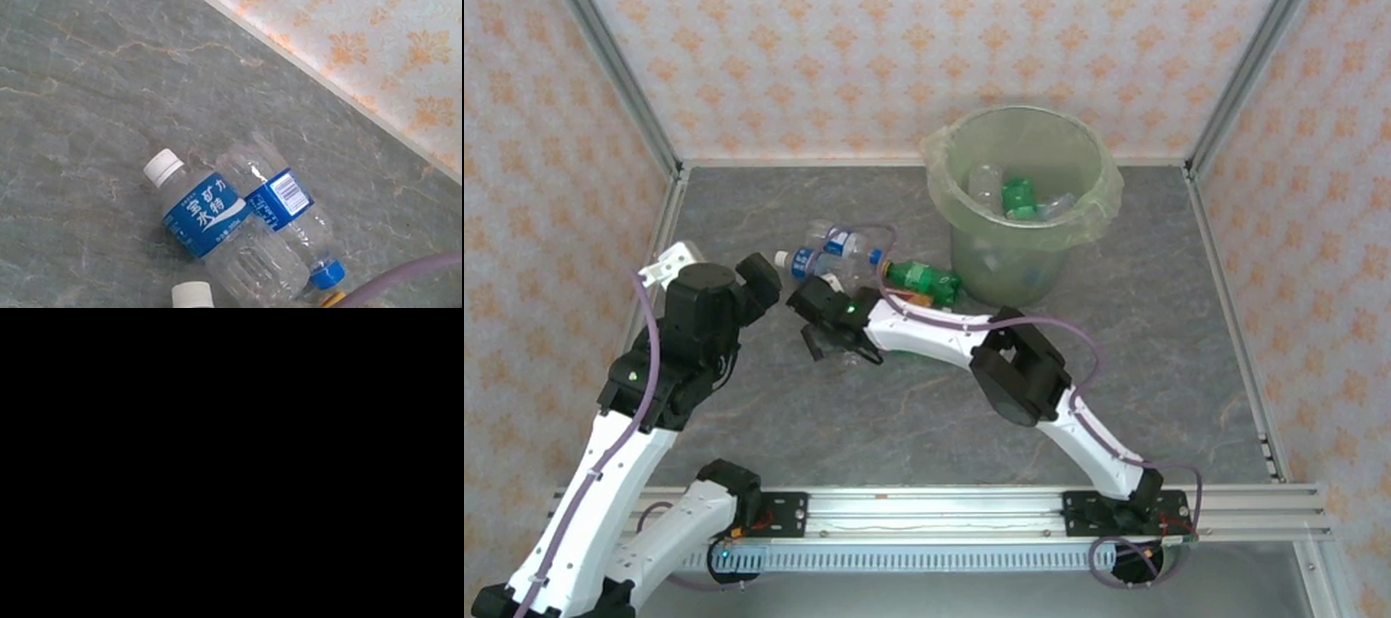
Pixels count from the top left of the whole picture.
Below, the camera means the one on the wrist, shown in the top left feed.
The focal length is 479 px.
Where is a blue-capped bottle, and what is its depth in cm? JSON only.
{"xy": [289, 218], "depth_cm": 42.0}
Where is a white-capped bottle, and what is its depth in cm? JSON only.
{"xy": [200, 216], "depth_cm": 37.7}
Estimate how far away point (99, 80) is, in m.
0.468
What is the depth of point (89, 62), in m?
0.473
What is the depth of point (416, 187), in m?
0.596
